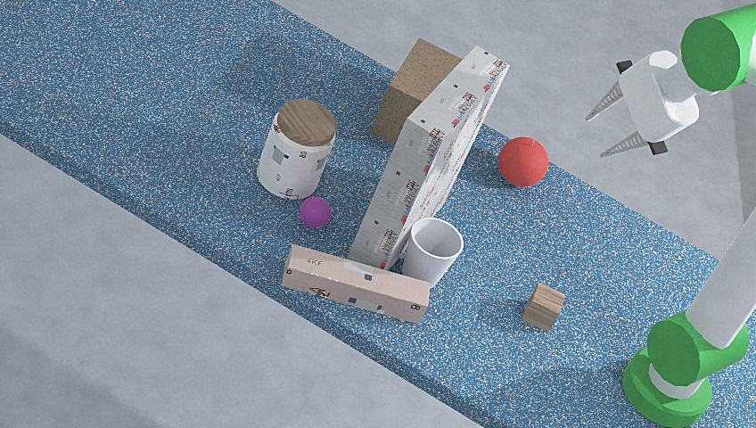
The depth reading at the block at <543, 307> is 7.0 feet.
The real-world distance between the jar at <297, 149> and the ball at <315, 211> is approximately 0.3 feet.
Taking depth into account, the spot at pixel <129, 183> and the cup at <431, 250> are 1.4 feet apart.
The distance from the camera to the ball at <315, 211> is 7.0 feet.
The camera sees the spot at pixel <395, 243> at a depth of 6.8 feet.
